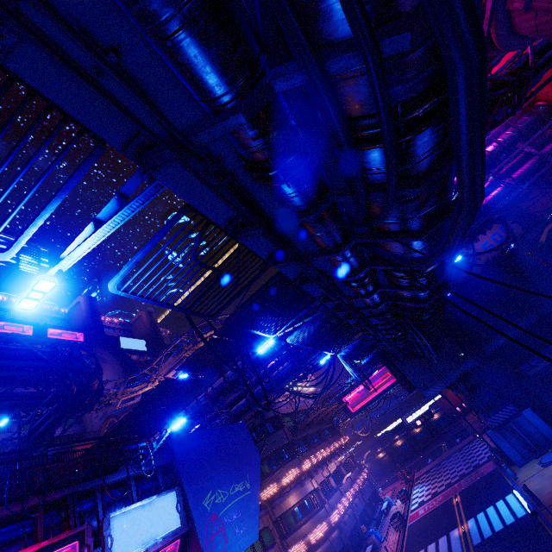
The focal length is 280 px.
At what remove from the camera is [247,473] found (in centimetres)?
1755

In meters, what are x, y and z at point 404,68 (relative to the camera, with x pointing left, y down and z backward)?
(-1.16, -1.86, -2.48)

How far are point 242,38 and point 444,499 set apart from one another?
38645 mm

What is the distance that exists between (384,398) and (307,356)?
33.4 m

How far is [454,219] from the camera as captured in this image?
73.8 inches

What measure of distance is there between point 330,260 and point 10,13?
5.81 metres

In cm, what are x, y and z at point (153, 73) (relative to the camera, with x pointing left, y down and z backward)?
(134, -220, -300)

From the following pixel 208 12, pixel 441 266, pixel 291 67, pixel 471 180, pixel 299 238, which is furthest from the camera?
pixel 441 266

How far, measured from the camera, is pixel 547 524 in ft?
49.0

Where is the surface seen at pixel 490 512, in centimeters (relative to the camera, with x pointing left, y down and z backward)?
(-1553, 1716, -2000)

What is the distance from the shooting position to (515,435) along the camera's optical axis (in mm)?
23188

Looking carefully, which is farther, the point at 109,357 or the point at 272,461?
the point at 109,357

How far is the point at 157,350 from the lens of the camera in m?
63.7

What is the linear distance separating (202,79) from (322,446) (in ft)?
134

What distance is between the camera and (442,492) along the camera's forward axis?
29.3 m

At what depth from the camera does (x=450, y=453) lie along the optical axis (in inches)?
1597

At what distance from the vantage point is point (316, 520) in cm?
2536

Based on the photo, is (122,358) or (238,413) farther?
(122,358)

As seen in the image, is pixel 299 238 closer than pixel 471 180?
No

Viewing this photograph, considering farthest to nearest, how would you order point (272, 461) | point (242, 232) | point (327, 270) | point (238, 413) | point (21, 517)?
point (272, 461)
point (238, 413)
point (21, 517)
point (327, 270)
point (242, 232)

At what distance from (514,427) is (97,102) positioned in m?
33.3

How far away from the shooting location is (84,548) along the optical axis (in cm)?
923

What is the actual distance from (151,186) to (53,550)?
1213 cm
